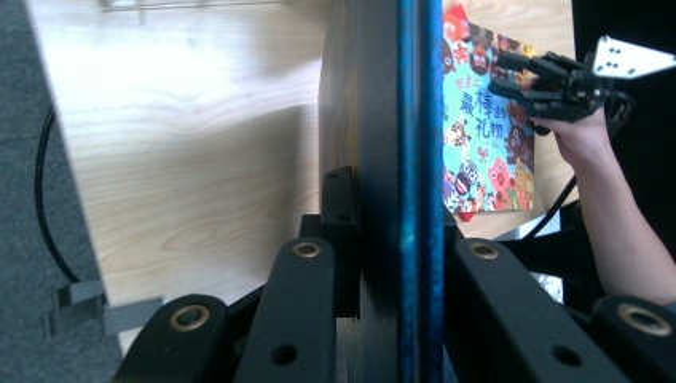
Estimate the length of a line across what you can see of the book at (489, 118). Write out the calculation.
True size ≈ 25.3 cm
Endpoints: (489, 31), (489, 209)
Apparent size = 209 − 31 = 178 px
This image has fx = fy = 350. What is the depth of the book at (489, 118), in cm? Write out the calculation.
Depth = focal length × true size / apparent size = 350 × 25.3 / 178 = 49.7 cm
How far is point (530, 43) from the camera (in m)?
0.58
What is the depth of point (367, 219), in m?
0.09
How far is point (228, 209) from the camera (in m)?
0.32
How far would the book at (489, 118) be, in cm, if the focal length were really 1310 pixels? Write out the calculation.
Depth = focal length × true size / apparent size = 1310 × 25.3 / 178 = 186.2 cm
